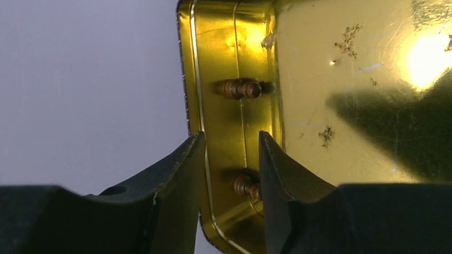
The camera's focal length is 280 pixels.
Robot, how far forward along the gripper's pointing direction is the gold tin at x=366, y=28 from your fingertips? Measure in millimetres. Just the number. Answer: 38
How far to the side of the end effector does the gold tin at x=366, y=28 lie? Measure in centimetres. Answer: right 7.0
